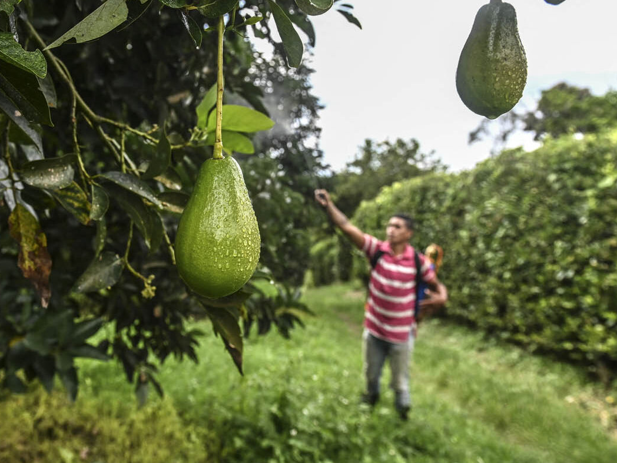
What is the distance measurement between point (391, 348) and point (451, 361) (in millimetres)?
1892

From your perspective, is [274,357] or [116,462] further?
[274,357]

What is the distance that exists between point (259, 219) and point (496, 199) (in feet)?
16.4

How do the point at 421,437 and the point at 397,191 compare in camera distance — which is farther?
the point at 397,191

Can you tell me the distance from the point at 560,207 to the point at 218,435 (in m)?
4.12

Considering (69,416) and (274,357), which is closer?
(69,416)

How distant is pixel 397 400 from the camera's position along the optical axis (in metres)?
3.83

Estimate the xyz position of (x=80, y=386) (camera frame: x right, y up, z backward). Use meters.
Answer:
(-1.71, -1.16, -3.39)

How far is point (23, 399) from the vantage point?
319 centimetres

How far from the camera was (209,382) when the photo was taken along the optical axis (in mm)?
3885

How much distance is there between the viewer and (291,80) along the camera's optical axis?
251cm

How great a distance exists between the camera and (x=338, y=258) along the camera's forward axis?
40.3 ft

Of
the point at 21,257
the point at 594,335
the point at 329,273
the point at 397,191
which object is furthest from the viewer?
the point at 329,273

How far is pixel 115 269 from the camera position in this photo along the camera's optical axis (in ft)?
2.48

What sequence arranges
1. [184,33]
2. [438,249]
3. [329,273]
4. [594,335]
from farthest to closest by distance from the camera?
[329,273] > [438,249] > [594,335] > [184,33]

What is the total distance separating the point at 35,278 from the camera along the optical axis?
28.0 inches

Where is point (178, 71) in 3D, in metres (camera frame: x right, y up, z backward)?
(-0.42, 0.52, -1.49)

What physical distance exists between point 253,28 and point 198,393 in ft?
10.4

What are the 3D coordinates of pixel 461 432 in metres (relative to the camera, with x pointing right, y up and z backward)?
(1.14, -1.50, -3.57)

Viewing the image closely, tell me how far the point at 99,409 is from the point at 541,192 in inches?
191

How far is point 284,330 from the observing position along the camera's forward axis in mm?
1977

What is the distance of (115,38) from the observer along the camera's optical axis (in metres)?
0.98

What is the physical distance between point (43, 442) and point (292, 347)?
114 inches
